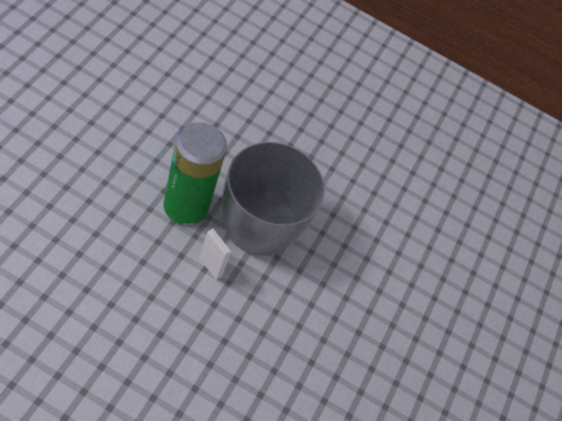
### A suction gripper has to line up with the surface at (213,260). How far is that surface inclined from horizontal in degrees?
about 90°

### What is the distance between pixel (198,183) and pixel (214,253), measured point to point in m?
about 0.079 metres

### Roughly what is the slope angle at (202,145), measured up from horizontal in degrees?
about 0°

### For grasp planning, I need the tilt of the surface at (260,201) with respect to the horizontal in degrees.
about 0°

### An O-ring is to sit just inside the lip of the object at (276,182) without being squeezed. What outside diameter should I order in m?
about 0.105 metres

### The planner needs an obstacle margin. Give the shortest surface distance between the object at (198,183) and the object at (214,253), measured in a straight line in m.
about 0.038 metres

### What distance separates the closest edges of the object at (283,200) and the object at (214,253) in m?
about 0.026 metres

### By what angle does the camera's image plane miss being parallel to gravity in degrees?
about 56°

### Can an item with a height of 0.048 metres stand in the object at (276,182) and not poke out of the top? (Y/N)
Y

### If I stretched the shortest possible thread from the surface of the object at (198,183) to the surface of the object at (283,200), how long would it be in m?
about 0.008 metres

